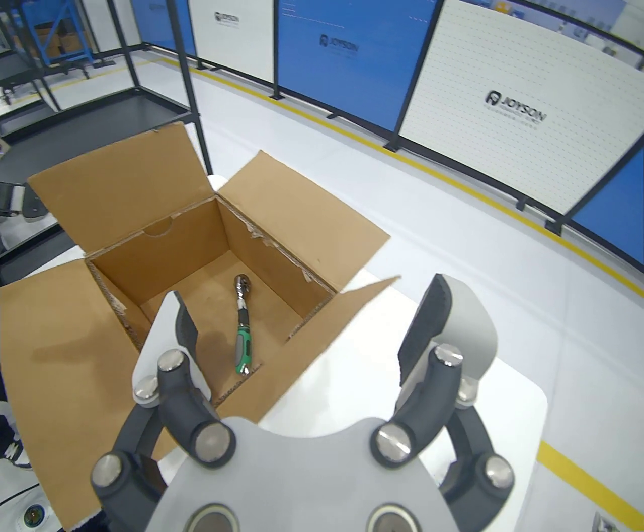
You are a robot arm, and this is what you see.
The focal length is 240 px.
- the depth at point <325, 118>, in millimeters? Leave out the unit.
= 2435
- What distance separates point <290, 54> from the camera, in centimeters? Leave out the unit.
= 221.9
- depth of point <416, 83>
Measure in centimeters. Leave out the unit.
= 181.7
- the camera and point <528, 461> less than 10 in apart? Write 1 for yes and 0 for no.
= 0
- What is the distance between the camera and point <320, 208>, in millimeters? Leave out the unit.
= 395
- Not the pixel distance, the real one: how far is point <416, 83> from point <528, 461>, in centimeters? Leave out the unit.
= 229.6
